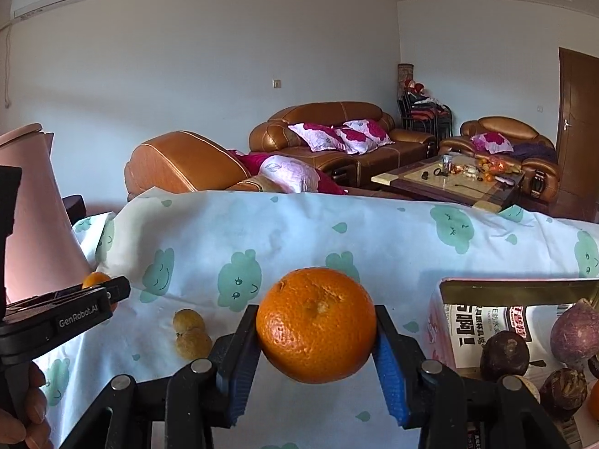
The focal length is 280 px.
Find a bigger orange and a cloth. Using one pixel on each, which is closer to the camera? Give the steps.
Bigger orange: at (316, 319), depth: about 9.2 cm
Cloth: at (332, 441), depth: about 13.4 cm
Compare the depths: 9.2 < 13.4
Closer to the camera: bigger orange
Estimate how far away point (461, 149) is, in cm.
296.6
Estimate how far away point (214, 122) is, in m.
2.23
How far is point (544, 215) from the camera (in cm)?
23.7
